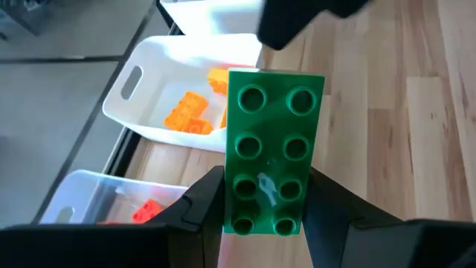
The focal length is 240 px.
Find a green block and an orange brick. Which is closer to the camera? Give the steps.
Green block: pixel (275, 97), depth ~ 7.9 cm
Orange brick: pixel (198, 126), depth ~ 32.3 cm
Compare the depths: 7.9 < 32.3
Closer: green block
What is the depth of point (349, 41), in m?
0.348
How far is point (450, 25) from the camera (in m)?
0.314
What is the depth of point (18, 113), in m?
2.268
